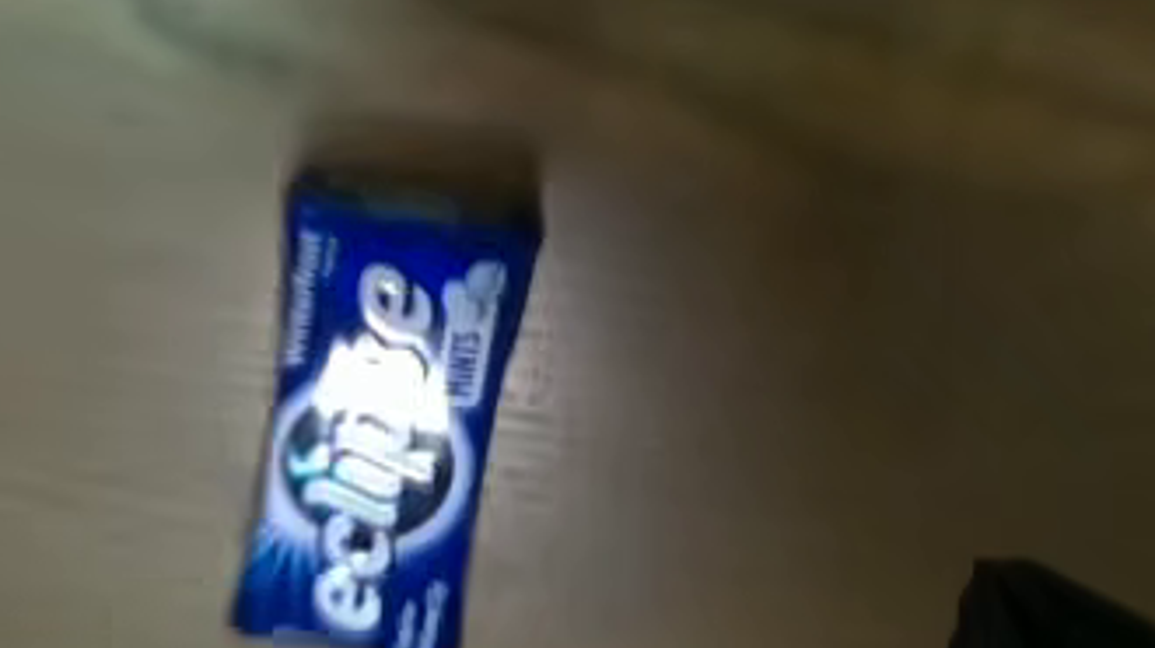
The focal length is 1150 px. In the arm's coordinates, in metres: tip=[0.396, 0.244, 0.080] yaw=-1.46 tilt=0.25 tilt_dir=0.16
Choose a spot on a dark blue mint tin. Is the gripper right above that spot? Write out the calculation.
Dark blue mint tin: pixel (407, 253)
Where the gripper would land: (448, 302)
Offset right in the image ≈ -0.006 m
Offset up in the image ≈ 0.007 m
Image right, in the arm's axes = (cos(yaw), sin(yaw)) = (cos(-1.46), sin(-1.46)) = (0.111, -0.994)
Image up, in the arm's axes = (-sin(yaw), cos(yaw)) = (0.994, 0.111)
Move = offset right × image right + offset up × image up = -0.006 × (0.111, -0.994) + 0.007 × (0.994, 0.111) = (0.006, 0.007) m
Target = tip + move = (0.396, 0.244) + (0.006, 0.007) = (0.402, 0.251) m
Distance to move = √(0.006² + 0.007²) = 0.009 m
Lined up (within 0.02 m)? 0.009 < 0.02, so yes
